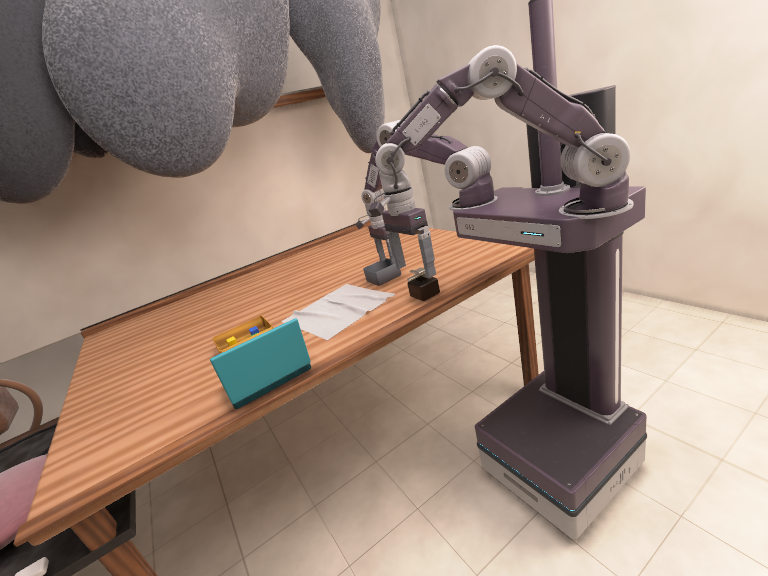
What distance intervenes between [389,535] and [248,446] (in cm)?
92.9

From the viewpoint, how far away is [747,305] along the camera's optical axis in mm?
1922

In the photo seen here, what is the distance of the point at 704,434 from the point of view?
142.2 cm

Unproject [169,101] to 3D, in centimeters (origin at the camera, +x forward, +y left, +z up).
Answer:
(140.1, 79.3, 68.9)

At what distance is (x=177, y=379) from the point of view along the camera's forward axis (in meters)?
1.193

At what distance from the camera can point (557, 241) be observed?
2.814 ft

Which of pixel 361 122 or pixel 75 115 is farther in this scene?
pixel 361 122

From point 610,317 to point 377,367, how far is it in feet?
4.697

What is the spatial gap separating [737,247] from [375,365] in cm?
196.8

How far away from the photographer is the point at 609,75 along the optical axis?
201.2 cm

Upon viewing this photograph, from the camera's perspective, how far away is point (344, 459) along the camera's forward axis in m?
1.719

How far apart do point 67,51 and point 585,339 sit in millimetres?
1958

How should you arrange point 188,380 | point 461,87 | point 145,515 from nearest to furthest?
point 461,87 < point 188,380 < point 145,515

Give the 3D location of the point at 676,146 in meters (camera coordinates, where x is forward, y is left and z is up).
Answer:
(1.897, -1.464, 0.708)

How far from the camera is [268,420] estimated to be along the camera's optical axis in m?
2.095

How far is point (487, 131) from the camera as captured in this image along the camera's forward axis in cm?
279.7

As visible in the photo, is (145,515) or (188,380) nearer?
(188,380)

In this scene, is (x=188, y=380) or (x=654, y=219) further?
(x=654, y=219)

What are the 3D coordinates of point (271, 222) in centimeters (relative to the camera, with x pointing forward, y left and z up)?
(240.4, 71.3, 41.5)

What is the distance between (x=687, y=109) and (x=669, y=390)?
1.320 metres

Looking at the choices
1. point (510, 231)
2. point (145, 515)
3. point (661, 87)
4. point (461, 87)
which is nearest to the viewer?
point (461, 87)

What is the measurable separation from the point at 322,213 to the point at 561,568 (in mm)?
2188

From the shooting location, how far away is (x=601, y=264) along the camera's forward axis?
107.3cm
